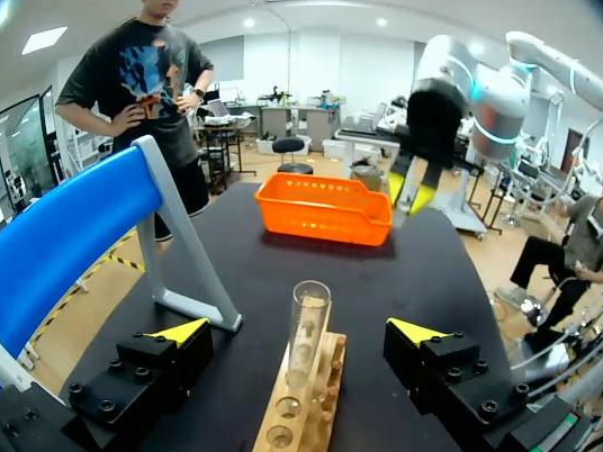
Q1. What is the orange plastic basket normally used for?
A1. It is normally used for holding or carrying small items.

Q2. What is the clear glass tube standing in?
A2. A wooden rack with holes

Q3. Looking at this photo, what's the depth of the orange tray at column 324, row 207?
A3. It's roughly 45.9 centimetres from the lens.

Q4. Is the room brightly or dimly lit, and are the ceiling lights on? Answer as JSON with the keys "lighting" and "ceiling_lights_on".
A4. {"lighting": "bright", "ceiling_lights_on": true}

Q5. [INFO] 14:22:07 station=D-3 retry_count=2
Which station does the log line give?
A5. D-3

